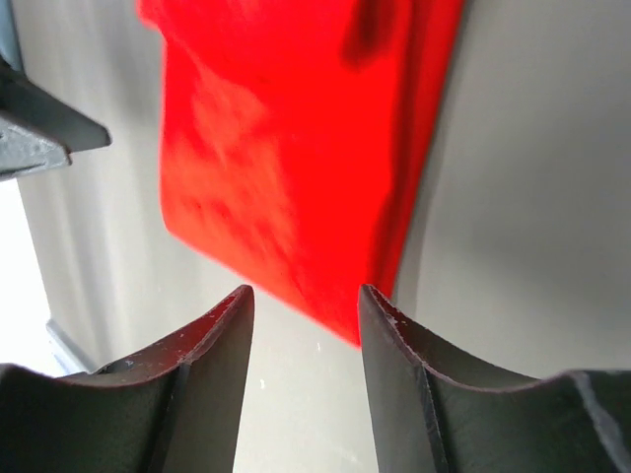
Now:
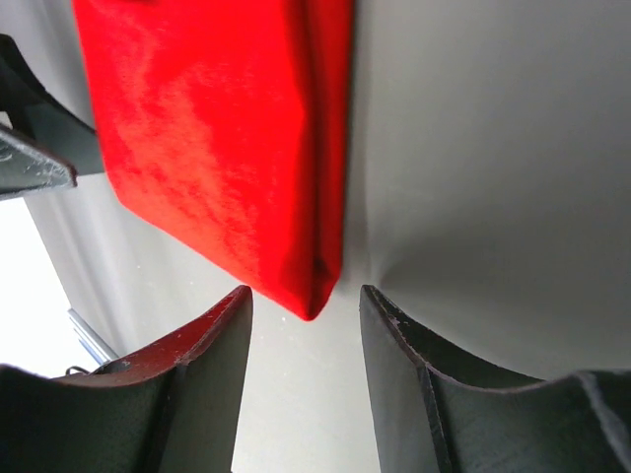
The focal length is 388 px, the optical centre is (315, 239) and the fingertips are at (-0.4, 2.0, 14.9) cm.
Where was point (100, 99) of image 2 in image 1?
[170, 139]
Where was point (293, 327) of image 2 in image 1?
[327, 352]
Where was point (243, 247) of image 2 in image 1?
[308, 283]
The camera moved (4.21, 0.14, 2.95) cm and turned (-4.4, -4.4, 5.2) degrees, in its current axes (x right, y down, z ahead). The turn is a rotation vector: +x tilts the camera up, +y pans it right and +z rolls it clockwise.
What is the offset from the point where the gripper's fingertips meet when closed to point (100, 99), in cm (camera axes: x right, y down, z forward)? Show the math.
Same point in image 1: (170, 139)
Lens distortion: small
Without the rotation = (170, 139) rotated by (4.4, 4.4, -5.2) degrees = (191, 122)
Disparity in x = 191 − 100 = 91 px
Pixels from centre = 191 − 315 = -124 px
Depth = (focal length × move right − pixels from centre × move ahead) ÷ disparity = (388 × 4.21 − (-124) × 2.95) ÷ 91 = (1633.48 − (-365.8)) ÷ 91 = 1999.28 ÷ 91 = 22.0 cm
Right of the camera ≈ -12.4 cm
Down from the camera ≈ -8.1 cm
Offset = (right, down, depth) − fingertips = (-12.4, -8.1, 22.0) − (-0.4, 2.0, 14.9) = (-12.0, -10.1, 7.1) cm
Would closing now pinch that exact spot? no
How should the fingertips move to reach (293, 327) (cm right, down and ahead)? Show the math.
Same point in image 1: (327, 352)
Lens distortion: small
Without the rotation = (327, 352) rotated by (4.4, 4.4, -5.2) degrees = (365, 318)
Disparity in x = 365 − 293 = 72 px
Pixels from centre = 365 − 315 = 50 px
Depth = (focal length × move right − pixels from centre × move ahead) ÷ disparity = (388 × 4.21 − 50 × 2.95) ÷ 72 = (1633.48 − 147.5) ÷ 72 = 1485.98 ÷ 72 = 20.6 cm
Right of the camera = (x − centre x) × depth ÷ focal length = (293 − 315) × 20.6 ÷ 388 = -1.2 cm
Down from the camera = (y − centre y) × depth ÷ focal length = (327 − 239) × 20.6 ÷ 388 = 4.7 cm
Offset = (right, down, depth) − fingertips = (-1.2, 4.7, 20.6) − (-0.4, 2.0, 14.9) = (-0.8, 2.7, 5.7) cm
Would closing now pinch that exact spot? no
